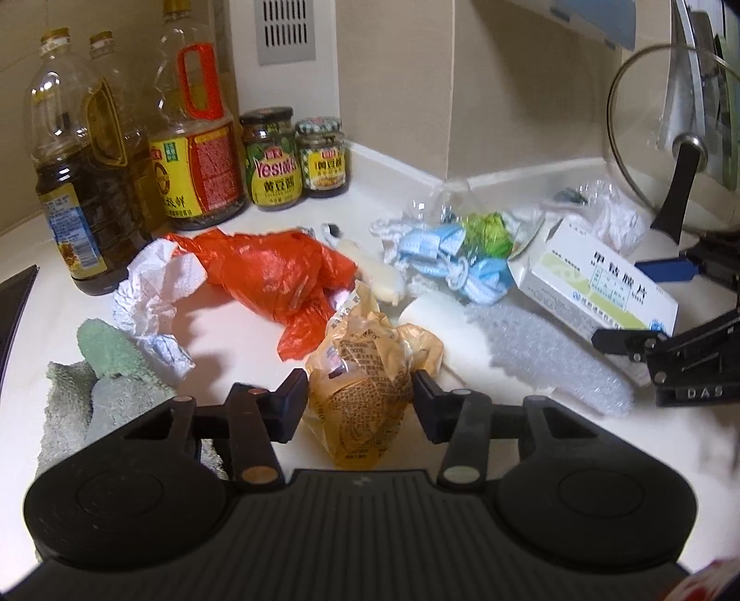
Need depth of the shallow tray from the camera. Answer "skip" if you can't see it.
skip
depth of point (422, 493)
0.056 m
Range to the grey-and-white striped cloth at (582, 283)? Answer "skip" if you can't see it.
skip
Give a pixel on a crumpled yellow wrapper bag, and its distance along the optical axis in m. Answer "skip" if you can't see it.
(370, 375), 0.135 m
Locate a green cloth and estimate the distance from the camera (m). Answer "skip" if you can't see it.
(102, 370), 0.153 m
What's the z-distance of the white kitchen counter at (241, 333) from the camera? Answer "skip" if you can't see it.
0.255 m
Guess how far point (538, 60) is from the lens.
0.293 m
